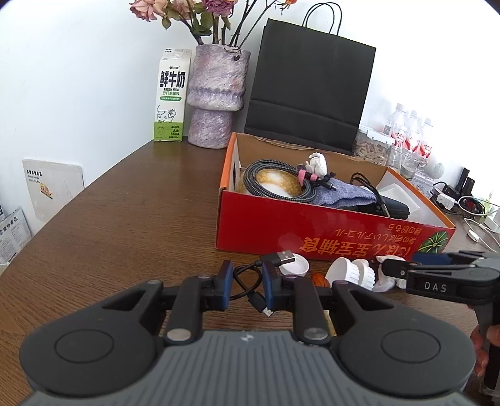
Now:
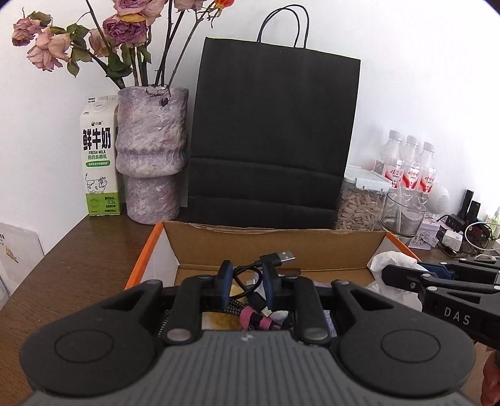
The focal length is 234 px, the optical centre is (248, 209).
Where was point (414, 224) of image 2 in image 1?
[411, 174]
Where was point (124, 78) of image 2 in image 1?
[203, 37]
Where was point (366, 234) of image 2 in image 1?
[374, 165]
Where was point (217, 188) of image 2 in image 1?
[267, 123]
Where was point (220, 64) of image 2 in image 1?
[277, 38]
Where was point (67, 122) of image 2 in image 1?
[134, 68]
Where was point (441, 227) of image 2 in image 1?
[436, 190]
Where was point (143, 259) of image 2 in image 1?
[232, 143]
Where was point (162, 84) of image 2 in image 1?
[234, 46]
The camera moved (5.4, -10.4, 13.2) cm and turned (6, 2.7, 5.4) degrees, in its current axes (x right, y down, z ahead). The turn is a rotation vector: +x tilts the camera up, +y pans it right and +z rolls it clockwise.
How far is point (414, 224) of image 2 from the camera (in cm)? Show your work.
Same point in image 1: (411, 174)
Lens distortion: too large to triangulate
Depth ~ 36.3 cm
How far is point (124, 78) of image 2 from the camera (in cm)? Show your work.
Same point in image 1: (203, 37)
Lens distortion: too large to triangulate
Depth ~ 32.1 cm
